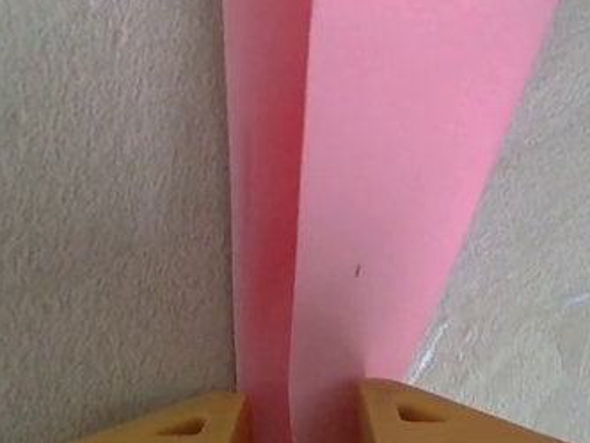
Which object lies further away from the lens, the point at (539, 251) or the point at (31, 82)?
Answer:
the point at (539, 251)
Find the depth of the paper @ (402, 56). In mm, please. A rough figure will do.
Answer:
about 88 millimeters
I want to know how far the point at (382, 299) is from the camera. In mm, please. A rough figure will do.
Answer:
about 97 millimeters
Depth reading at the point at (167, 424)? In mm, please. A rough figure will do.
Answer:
about 82 millimeters
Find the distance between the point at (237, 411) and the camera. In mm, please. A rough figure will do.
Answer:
about 84 millimeters
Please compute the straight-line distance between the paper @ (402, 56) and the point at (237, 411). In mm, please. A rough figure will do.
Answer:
about 49 millimeters
